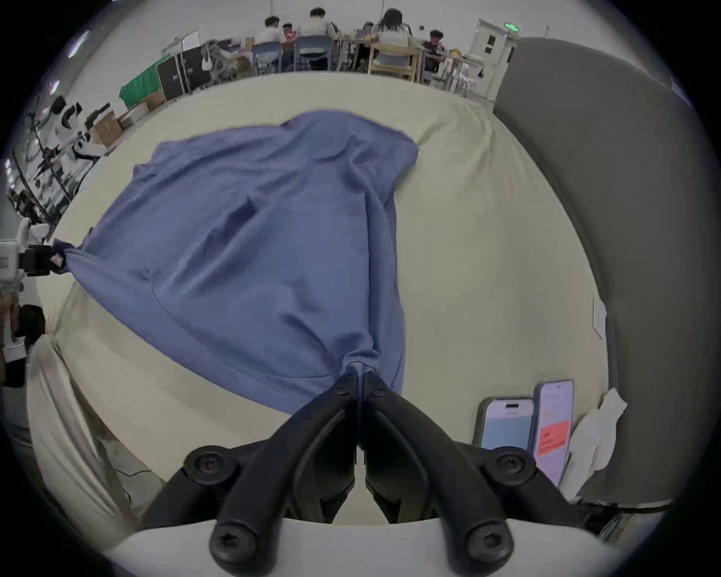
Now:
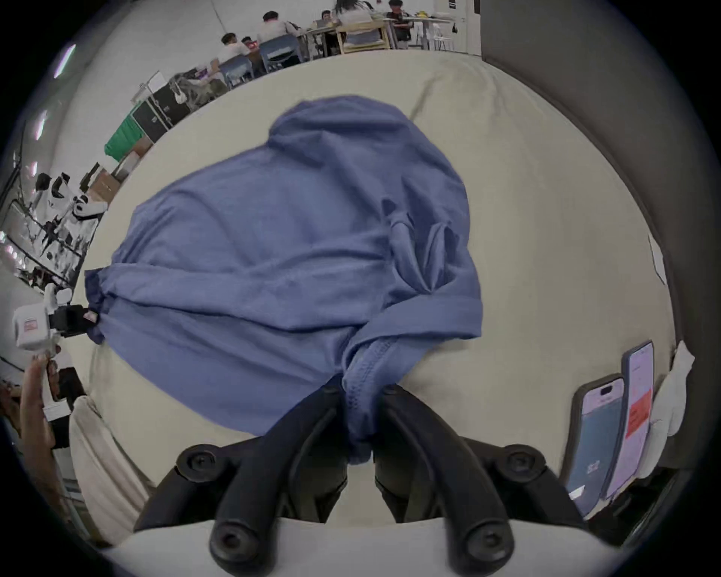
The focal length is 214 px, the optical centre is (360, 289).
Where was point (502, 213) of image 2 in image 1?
[444, 255]
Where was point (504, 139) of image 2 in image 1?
[471, 195]
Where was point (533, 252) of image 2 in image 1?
[461, 288]
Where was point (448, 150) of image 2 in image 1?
[419, 196]
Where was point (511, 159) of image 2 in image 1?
[470, 212]
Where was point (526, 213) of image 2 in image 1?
[464, 258]
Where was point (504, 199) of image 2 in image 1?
[450, 244]
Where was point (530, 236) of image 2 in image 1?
[461, 276]
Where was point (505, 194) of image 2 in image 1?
[451, 241]
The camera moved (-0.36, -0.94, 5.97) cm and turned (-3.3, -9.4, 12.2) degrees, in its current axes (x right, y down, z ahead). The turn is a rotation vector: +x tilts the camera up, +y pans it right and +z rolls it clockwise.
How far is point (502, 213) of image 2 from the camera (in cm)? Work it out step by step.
Match in image 1: (444, 255)
Lens distortion: too large to triangulate
Estimated depth ≈ 15.7 cm
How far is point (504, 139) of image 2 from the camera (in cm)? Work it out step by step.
Match in image 1: (471, 195)
Lens distortion: too large to triangulate
Estimated depth ≈ 19.5 cm
